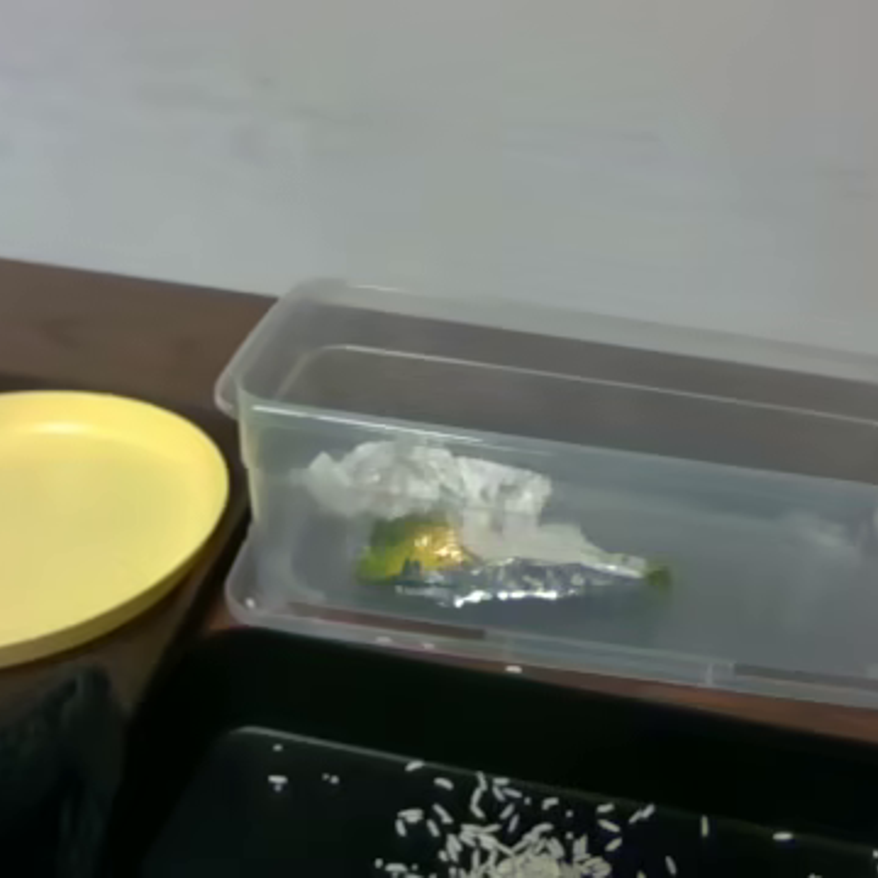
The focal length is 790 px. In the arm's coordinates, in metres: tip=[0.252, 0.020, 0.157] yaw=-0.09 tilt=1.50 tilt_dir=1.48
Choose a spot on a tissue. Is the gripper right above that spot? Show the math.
Tissue: at (432, 479)
Going straight down, the gripper lands: below the picture
Gap right in the picture ≈ -0.017 m
Gap up in the picture ≈ 0.192 m
Picture right, in the arm's axes = (cos(yaw), sin(yaw)) = (cos(-0.09), sin(-0.09)) = (0.996, -0.090)
Picture up, in the arm's axes = (-sin(yaw), cos(yaw)) = (0.090, 0.996)
Move = gap right × picture right + gap up × picture up = -0.017 × (0.996, -0.090) + 0.192 × (0.090, 0.996) = (0.000, 0.193) m
Goal = tip + move = (0.252, 0.020) + (0.000, 0.193) = (0.252, 0.213) m
Distance to move = √(0.000² + 0.193²) = 0.193 m
Lined up (within 0.02 m)? 0.193 ≥ 0.02, so no
